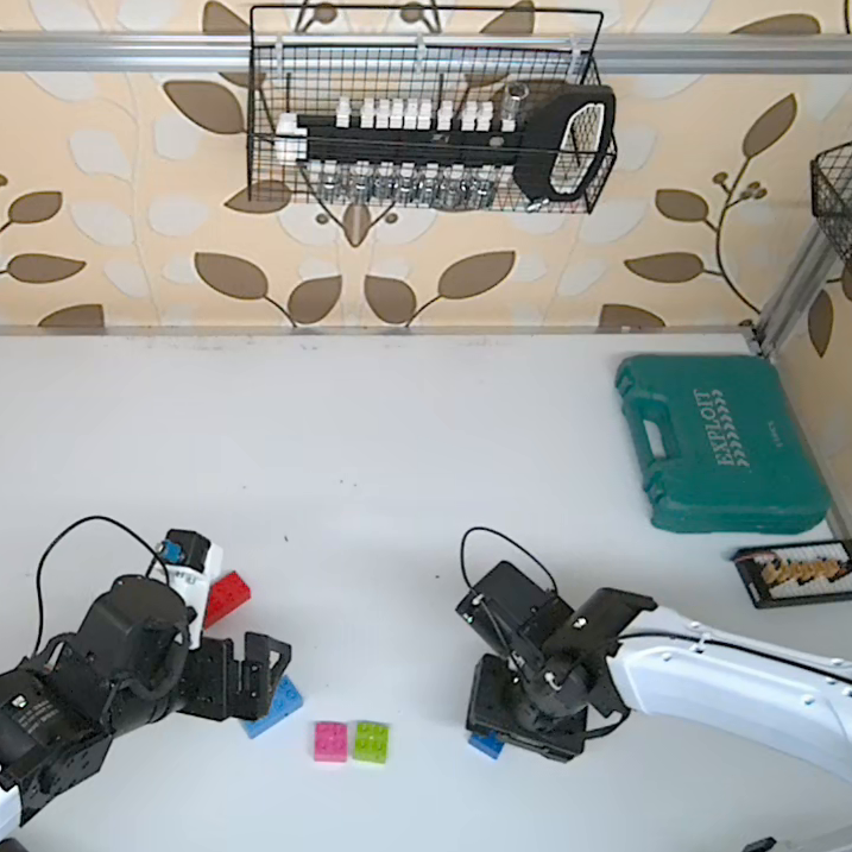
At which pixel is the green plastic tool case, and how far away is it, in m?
(720, 440), 1.044 m
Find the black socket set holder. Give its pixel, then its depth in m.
(548, 142), 0.844 m
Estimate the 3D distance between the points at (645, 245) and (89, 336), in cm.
75.9
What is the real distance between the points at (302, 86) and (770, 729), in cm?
74.1
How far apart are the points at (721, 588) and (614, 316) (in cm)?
42.9
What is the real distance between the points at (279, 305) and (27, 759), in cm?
80.3
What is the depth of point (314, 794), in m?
0.856
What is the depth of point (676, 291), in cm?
120.0
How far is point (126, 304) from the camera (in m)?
1.233
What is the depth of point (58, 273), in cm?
119.2
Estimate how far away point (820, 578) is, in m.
0.963
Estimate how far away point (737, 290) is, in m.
1.212
